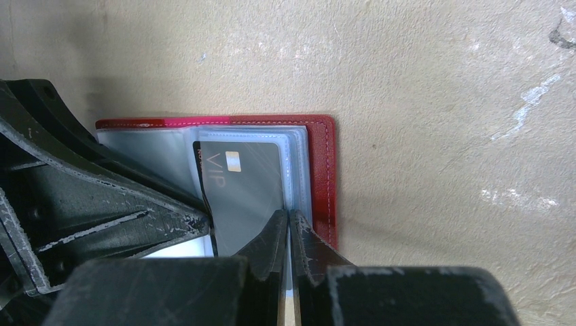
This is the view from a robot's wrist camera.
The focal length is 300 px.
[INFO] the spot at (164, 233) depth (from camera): 16.6 cm.
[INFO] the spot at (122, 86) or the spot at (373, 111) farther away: The spot at (122, 86).
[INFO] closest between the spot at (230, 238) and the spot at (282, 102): The spot at (282, 102).
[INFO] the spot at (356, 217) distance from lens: 15.4 cm.
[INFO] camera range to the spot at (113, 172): 15.3 cm.
